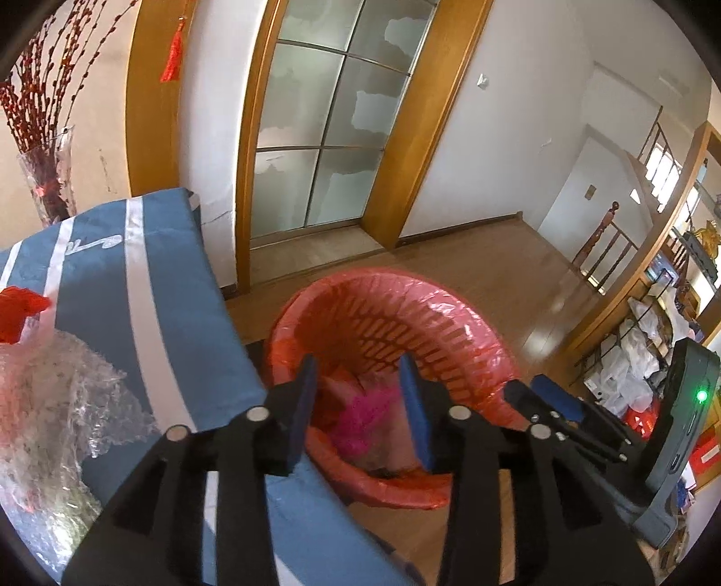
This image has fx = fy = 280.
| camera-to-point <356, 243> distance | 1.72 meters |
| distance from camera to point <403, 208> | 1.54 meters |
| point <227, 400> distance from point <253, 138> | 0.82 meters |
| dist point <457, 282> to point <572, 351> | 1.04 meters |
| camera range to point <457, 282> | 1.73 meters |
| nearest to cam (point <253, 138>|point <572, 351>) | point <253, 138> |
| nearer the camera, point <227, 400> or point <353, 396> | point <227, 400> |
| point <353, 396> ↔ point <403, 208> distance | 1.34 meters |
